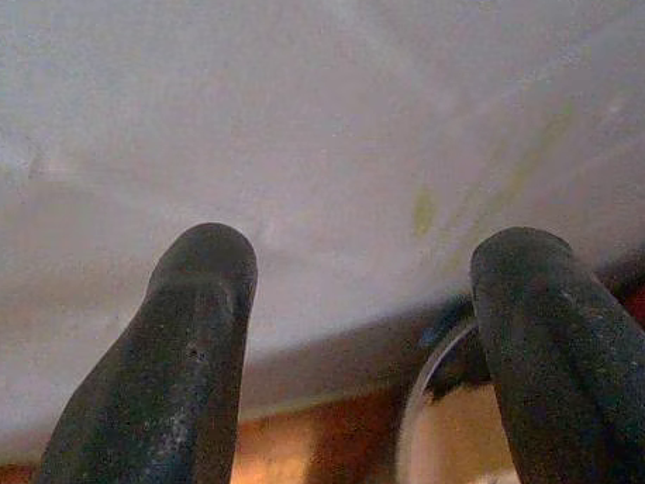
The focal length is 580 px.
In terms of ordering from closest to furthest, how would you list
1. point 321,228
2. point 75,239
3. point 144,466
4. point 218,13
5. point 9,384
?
point 144,466 → point 218,13 → point 75,239 → point 321,228 → point 9,384

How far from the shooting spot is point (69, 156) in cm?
16.8

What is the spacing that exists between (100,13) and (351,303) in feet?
0.80

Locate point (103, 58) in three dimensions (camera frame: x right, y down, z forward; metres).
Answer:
(-0.054, -0.045, 0.140)

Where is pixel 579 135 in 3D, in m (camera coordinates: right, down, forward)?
(0.105, -0.043, 0.232)

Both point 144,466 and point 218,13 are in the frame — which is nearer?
point 144,466

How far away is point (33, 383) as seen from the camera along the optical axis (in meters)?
0.33

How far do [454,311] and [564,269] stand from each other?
1.102ft

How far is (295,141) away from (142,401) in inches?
5.34

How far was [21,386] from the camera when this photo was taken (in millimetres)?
332

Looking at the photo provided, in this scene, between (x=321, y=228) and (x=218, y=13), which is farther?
(x=321, y=228)

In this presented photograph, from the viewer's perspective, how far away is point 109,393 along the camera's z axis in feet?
0.20

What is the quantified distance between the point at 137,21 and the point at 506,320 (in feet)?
0.35

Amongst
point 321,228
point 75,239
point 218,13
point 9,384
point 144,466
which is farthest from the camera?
point 9,384

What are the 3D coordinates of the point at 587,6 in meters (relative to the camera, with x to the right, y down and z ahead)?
(0.078, -0.069, 0.164)

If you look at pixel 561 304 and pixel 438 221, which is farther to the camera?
pixel 438 221

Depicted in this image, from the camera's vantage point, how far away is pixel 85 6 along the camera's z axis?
0.13 metres

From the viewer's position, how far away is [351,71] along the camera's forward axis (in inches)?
6.48

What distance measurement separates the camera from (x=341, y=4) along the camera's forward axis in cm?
14.3

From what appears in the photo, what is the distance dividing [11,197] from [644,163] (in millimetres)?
269

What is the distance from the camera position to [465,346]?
427 millimetres

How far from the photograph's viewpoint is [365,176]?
21.8 centimetres
